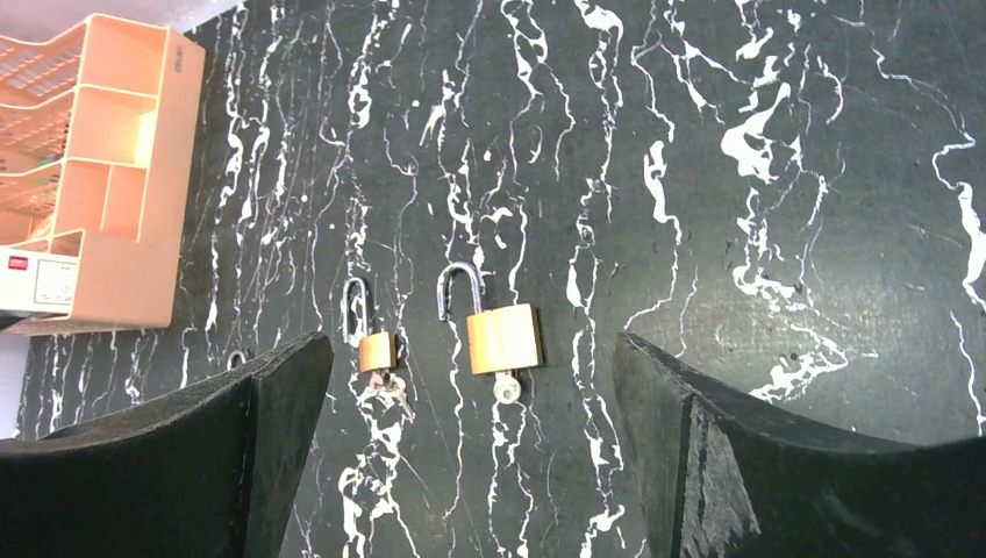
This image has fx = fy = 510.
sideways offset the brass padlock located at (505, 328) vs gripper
Just about 1.6 centimetres to the right.

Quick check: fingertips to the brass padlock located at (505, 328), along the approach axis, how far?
About 10.4 centimetres, forward only.

